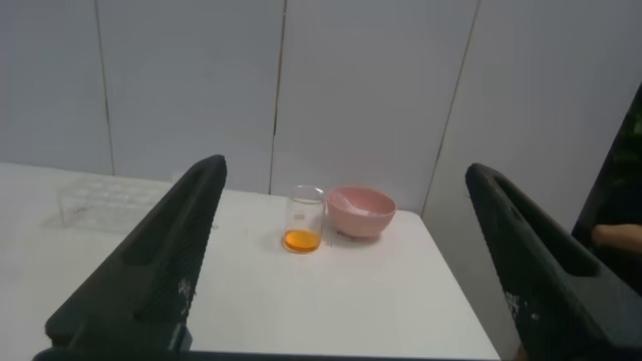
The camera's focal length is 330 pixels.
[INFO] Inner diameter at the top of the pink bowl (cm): 14.3
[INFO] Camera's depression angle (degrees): 21
